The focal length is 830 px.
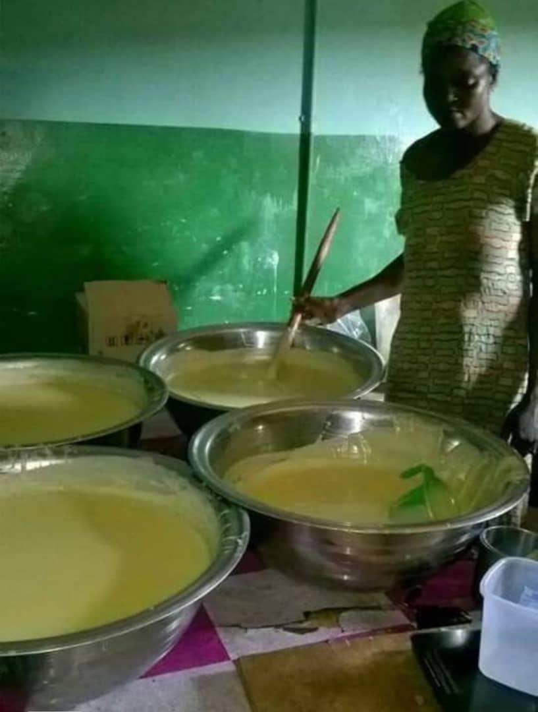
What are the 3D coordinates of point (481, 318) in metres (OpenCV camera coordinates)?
(0.42, -0.07, 1.63)

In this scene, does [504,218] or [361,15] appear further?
[361,15]

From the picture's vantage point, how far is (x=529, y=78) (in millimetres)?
2621

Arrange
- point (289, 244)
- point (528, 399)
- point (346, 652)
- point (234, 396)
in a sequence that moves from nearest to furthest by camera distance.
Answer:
point (346, 652) < point (528, 399) < point (234, 396) < point (289, 244)

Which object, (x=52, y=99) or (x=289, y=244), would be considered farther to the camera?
(x=289, y=244)

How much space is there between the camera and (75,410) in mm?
1611

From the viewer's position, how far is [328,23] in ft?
7.64

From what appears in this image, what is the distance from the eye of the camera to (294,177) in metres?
2.44

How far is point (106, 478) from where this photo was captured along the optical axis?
1.29 metres

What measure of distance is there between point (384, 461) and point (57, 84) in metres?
1.31

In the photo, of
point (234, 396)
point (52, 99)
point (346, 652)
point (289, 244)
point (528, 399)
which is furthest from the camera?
point (289, 244)

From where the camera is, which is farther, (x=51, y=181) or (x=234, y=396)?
(x=51, y=181)

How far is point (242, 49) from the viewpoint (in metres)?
2.26

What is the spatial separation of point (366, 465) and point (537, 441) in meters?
0.31

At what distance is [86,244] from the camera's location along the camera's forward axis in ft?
7.34

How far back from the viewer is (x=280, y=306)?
8.35 ft

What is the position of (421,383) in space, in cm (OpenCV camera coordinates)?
(32, 6, 172)

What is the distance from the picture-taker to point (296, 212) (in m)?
2.47

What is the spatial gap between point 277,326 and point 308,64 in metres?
0.83

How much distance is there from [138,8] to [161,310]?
777mm

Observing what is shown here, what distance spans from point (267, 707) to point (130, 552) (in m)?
0.29

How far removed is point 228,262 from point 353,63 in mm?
681

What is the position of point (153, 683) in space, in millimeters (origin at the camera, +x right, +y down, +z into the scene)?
(-144, 408, 1033)
